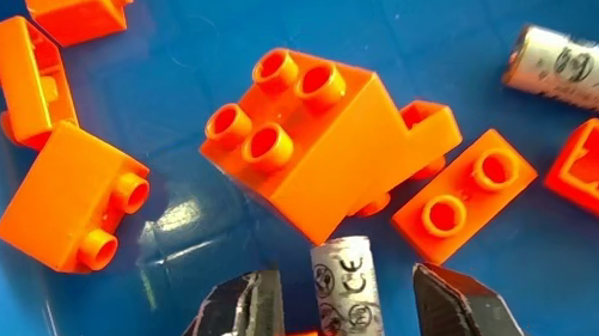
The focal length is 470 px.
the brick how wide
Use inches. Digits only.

1.5

